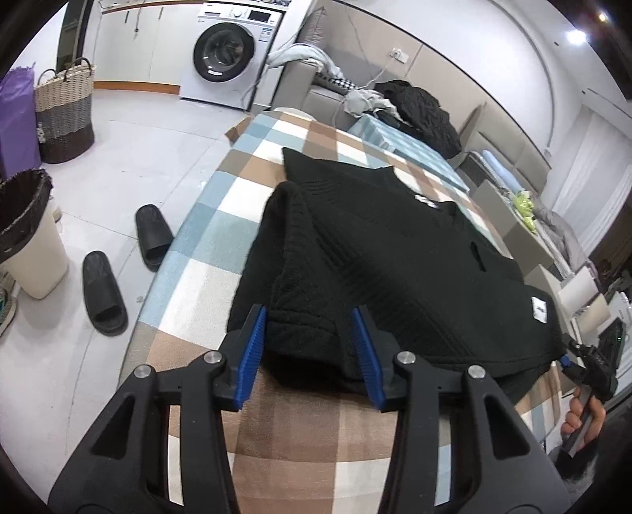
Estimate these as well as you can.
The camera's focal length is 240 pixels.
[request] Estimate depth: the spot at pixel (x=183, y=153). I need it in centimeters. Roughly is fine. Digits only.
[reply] 114
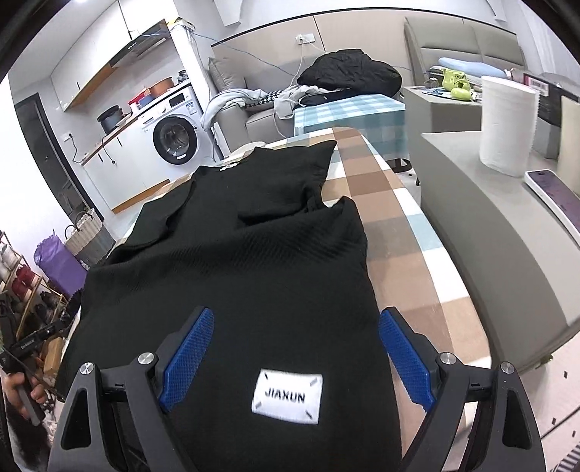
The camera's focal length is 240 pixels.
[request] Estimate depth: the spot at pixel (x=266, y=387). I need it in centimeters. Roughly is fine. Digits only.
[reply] 18
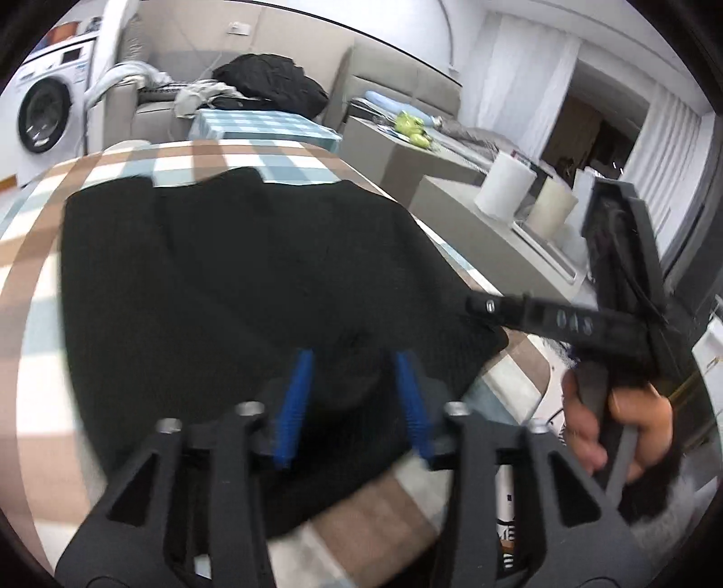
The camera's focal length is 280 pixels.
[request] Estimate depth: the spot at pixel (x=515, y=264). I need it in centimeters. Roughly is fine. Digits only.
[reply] 44
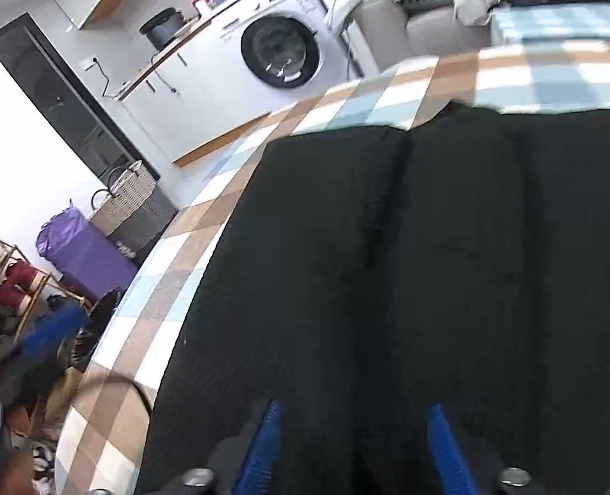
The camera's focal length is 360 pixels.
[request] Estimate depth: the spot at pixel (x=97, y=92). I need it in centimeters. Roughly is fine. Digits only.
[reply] 294
